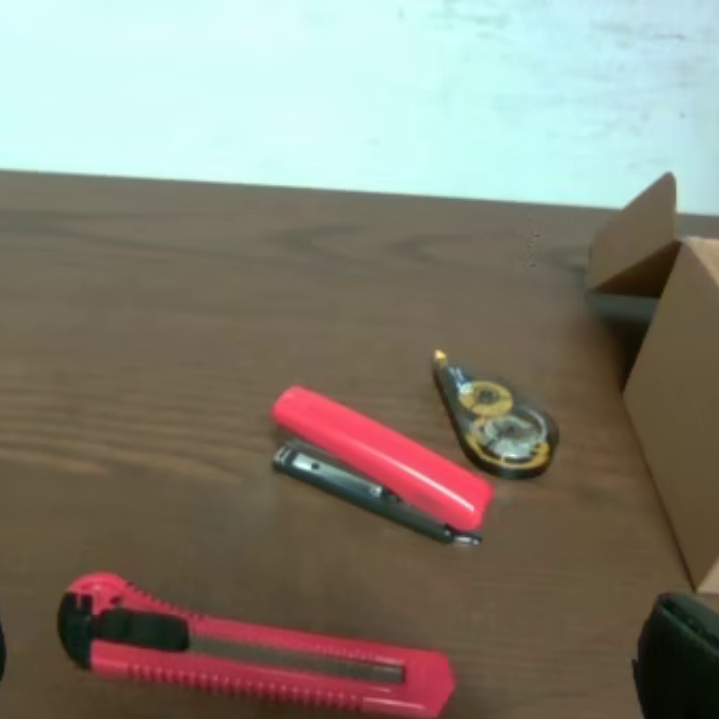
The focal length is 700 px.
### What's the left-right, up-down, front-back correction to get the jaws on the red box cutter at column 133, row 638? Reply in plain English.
The TCP reaches the red box cutter at column 133, row 638 after a tool-frame translation of 2.5 inches left, 4.6 inches down and 4.3 inches forward.

